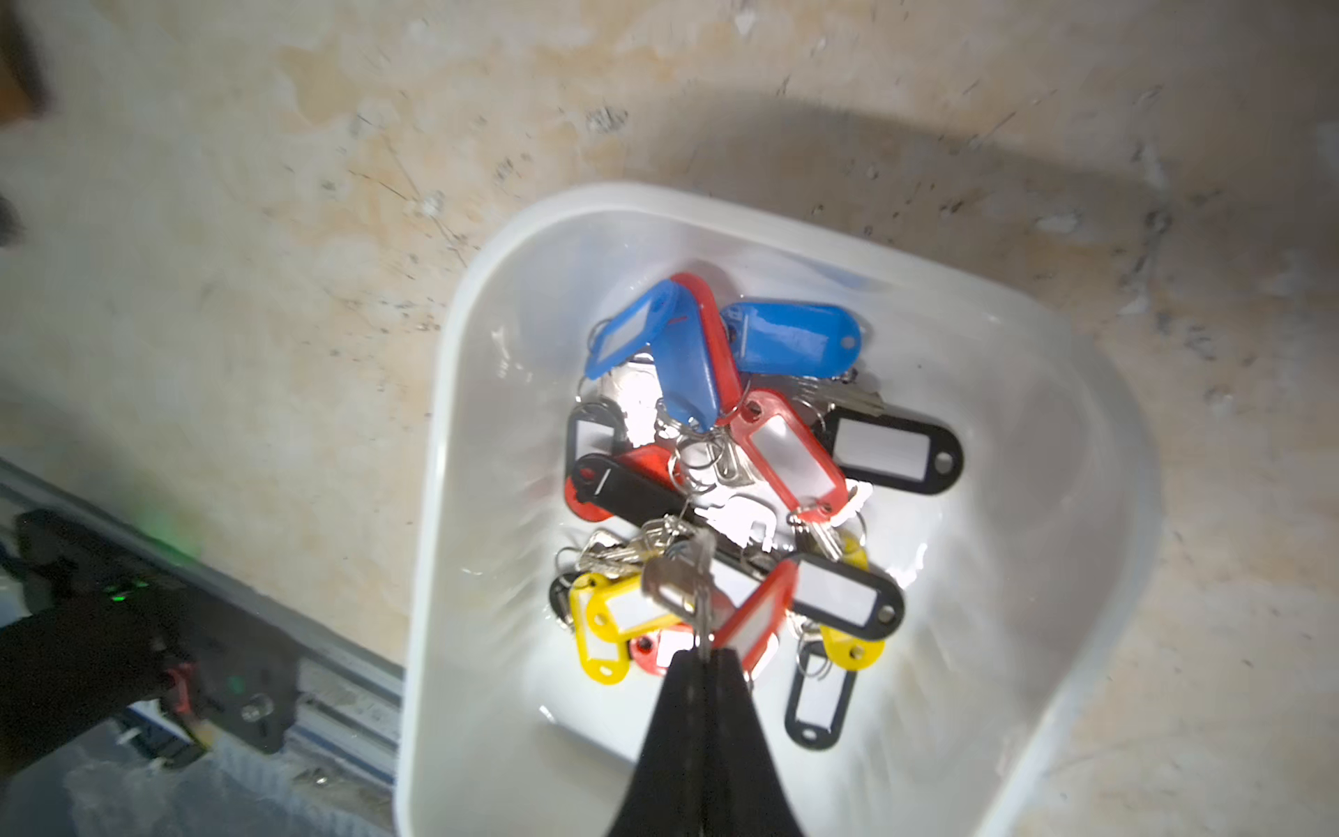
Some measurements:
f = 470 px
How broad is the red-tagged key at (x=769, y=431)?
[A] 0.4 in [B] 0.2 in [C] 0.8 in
C
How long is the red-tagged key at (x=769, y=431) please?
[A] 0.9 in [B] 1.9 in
B
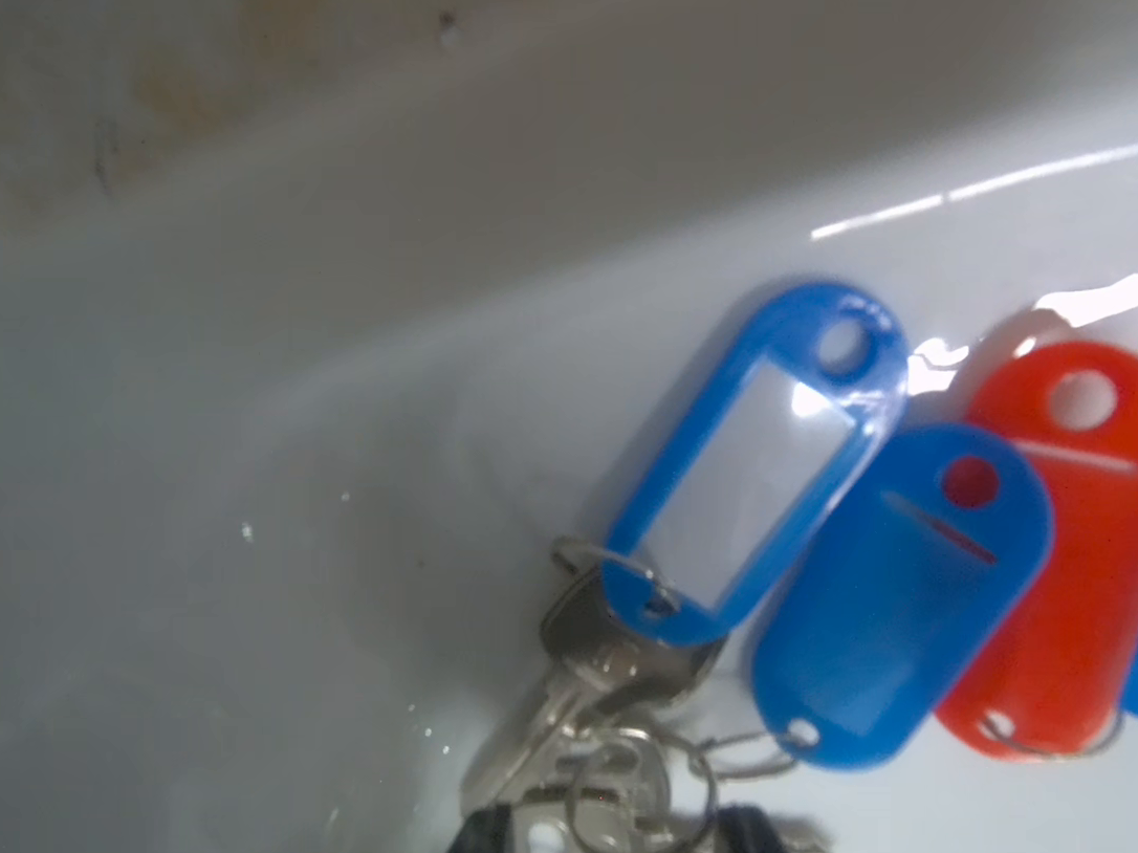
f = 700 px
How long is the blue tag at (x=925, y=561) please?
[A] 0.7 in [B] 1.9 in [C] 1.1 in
B
